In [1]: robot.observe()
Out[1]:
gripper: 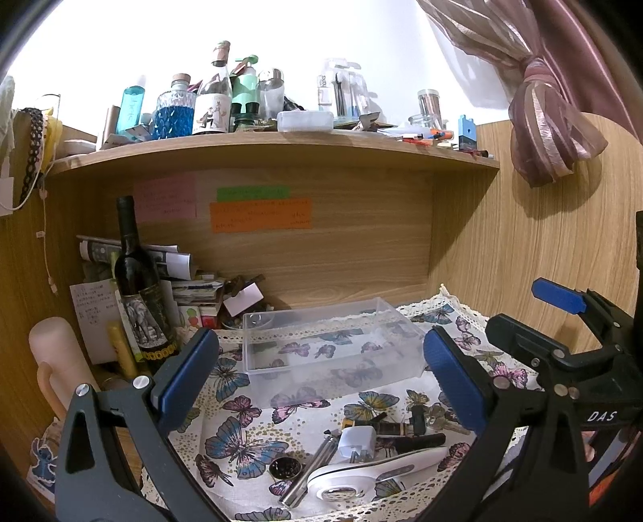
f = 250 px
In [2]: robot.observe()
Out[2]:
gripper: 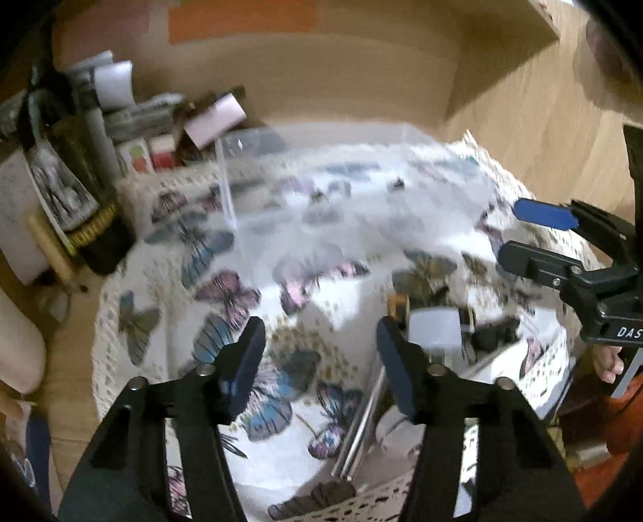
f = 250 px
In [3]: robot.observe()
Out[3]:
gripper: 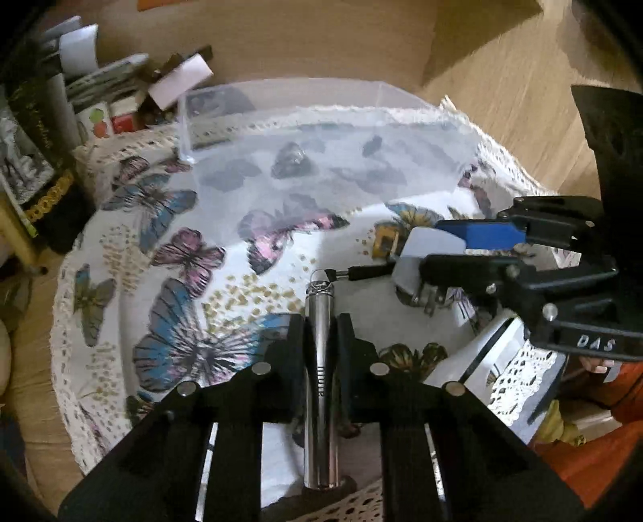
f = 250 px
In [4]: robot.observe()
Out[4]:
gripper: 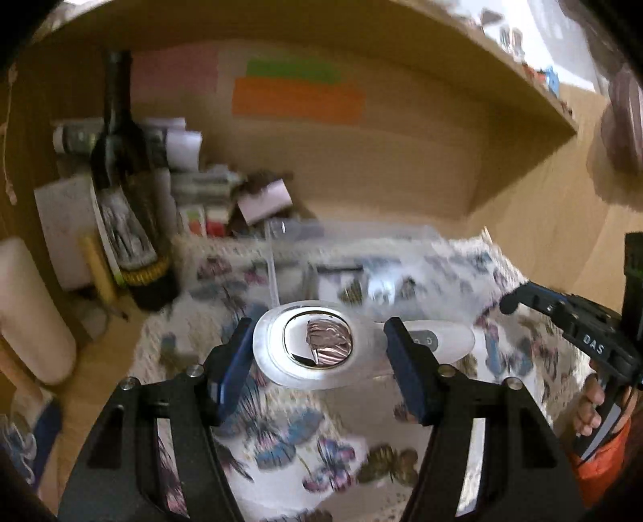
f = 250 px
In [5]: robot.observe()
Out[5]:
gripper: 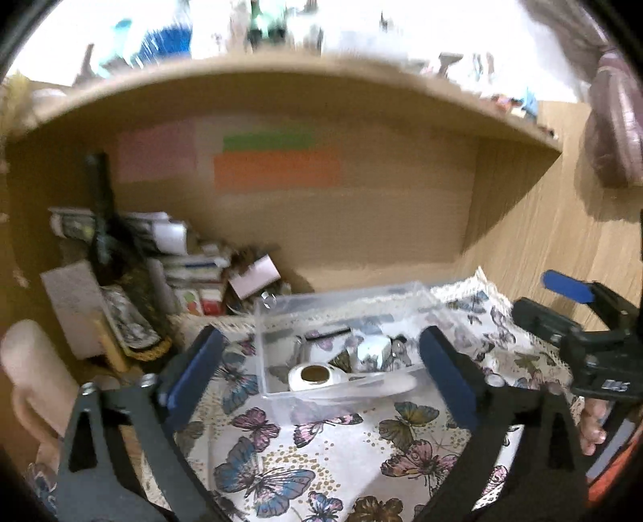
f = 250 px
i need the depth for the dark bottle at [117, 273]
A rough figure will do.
0.19 m
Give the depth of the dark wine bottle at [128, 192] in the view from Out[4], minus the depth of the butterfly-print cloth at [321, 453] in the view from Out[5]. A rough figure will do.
-0.03 m
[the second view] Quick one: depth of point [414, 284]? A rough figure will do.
0.21 m
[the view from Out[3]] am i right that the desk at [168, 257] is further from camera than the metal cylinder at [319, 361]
yes
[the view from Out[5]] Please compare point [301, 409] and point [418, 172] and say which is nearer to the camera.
point [301, 409]
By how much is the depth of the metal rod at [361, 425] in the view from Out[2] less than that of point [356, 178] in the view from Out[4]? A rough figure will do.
0.30 m
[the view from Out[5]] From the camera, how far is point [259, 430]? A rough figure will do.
0.22 m
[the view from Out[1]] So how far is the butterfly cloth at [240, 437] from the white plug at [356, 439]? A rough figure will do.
0.14 m
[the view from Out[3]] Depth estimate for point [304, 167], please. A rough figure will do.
0.14 m
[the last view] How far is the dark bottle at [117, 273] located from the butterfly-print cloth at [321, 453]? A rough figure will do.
0.28 m
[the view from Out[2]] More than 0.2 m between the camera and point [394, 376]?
no
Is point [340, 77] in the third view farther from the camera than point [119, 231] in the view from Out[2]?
yes
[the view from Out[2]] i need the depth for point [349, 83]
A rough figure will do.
0.33 m
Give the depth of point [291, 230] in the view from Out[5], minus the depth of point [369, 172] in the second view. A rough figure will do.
0.08 m
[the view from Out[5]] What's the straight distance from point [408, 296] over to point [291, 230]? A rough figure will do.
0.23 m
